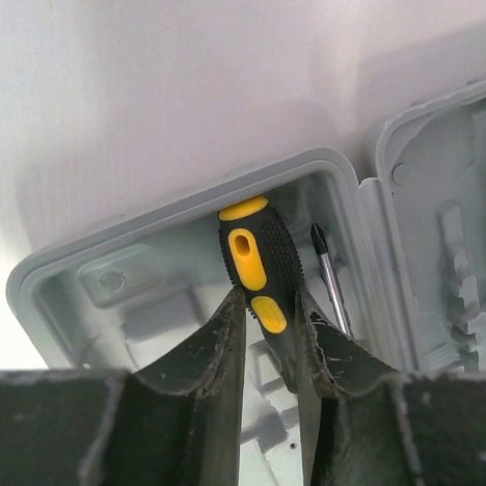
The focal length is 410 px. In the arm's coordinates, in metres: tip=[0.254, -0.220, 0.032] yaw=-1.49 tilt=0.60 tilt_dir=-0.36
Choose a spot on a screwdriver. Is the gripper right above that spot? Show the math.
Screwdriver: at (263, 262)
Spot straight below the gripper: (270, 300)
Error right in the image ≈ -0.005 m
Error up in the image ≈ 0.020 m
Image right, in the arm's axes = (cos(yaw), sin(yaw)) = (cos(-1.49), sin(-1.49)) = (0.081, -0.997)
Image up, in the arm's axes = (-sin(yaw), cos(yaw)) = (0.997, 0.081)
Move = error right × image right + error up × image up = -0.005 × (0.081, -0.997) + 0.020 × (0.997, 0.081) = (0.020, 0.007) m
New position = tip + move = (0.254, -0.220) + (0.020, 0.007) = (0.274, -0.213) m
Length of the move = √(0.020² + 0.007²) = 0.021 m
Lined up (within 0.02 m)? 0.021 ≥ 0.02, so no
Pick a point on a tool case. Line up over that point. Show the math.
Tool case: at (465, 233)
Spot straight below the gripper: (270, 300)
Error right in the image ≈ 0.093 m
Error up in the image ≈ 0.014 m
Image right, in the arm's axes = (cos(yaw), sin(yaw)) = (cos(-1.49), sin(-1.49)) = (0.081, -0.997)
Image up, in the arm's axes = (-sin(yaw), cos(yaw)) = (0.997, 0.081)
Move = error right × image right + error up × image up = 0.093 × (0.081, -0.997) + 0.014 × (0.997, 0.081) = (0.021, -0.092) m
New position = tip + move = (0.254, -0.220) + (0.021, -0.092) = (0.275, -0.312) m
Length of the move = √(0.021² + (-0.092)²) = 0.094 m
Already lined up (within 0.02 m)? 0.094 ≥ 0.02, so no
